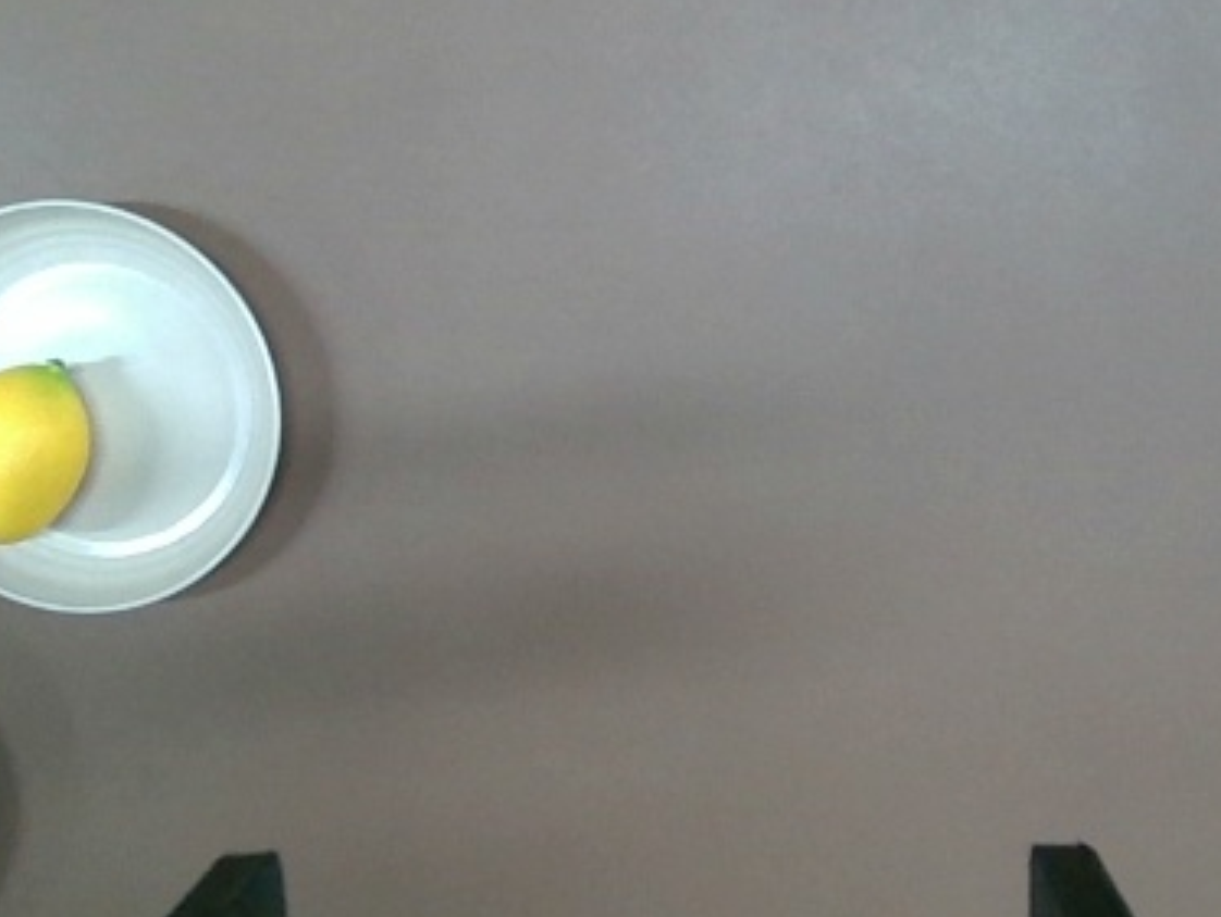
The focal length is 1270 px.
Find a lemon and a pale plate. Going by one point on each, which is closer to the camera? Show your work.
Lemon: pixel (8, 451), depth ≈ 55.0 cm
Pale plate: pixel (89, 285), depth ≈ 60.5 cm
Comparison: 55.0 < 60.5
Answer: lemon
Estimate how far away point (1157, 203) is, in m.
0.60
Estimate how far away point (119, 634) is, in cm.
63.8
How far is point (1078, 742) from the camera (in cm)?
64.1
